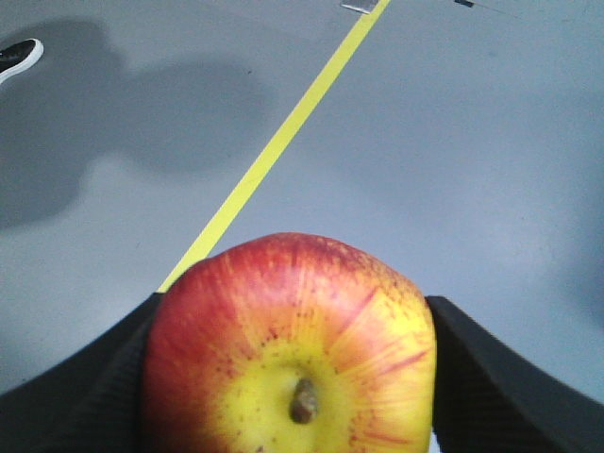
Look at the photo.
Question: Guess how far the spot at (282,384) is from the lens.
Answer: 93 mm

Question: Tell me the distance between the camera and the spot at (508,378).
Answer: 83 mm

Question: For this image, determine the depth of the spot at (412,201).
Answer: 1243 mm

